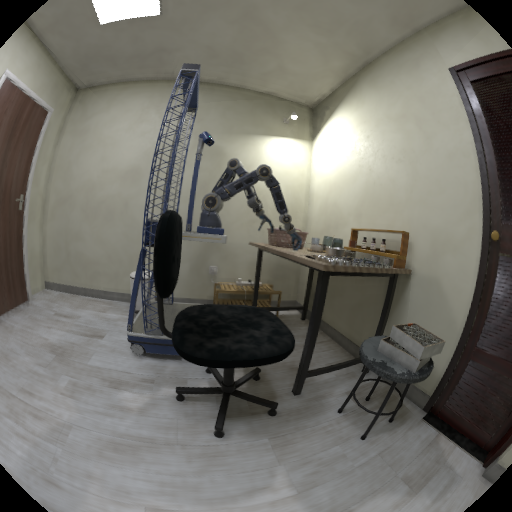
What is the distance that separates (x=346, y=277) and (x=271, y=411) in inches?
45.99

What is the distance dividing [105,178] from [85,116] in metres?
0.98

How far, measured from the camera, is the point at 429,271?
0.80 meters

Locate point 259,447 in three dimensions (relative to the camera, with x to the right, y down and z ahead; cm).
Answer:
(1.4, 78.5, 54.4)

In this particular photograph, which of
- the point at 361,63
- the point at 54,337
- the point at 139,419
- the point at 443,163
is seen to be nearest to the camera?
the point at 139,419

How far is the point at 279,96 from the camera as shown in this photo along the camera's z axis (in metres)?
1.89

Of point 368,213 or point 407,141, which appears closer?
point 407,141

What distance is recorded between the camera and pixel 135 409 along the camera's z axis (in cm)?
60.6

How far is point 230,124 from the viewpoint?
181.8cm

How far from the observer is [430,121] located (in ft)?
2.20

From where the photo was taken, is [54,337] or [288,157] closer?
[54,337]

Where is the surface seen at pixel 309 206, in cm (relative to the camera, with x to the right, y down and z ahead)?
(61.1, -56.5, 216.3)

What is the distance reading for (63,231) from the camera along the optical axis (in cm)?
145.7

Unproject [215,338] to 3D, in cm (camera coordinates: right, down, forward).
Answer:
(-14.1, 28.8, 64.3)

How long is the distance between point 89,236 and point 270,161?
6.995 feet

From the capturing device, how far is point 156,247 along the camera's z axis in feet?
1.61

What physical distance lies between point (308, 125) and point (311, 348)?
7.965ft

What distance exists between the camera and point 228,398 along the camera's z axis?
758mm

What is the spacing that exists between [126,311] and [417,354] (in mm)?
2132

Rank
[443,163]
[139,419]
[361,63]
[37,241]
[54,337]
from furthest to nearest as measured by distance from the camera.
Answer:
[37,241] → [361,63] → [54,337] → [443,163] → [139,419]

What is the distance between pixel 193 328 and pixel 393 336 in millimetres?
820

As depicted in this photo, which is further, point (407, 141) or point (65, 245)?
point (65, 245)

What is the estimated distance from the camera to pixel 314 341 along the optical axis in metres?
0.85
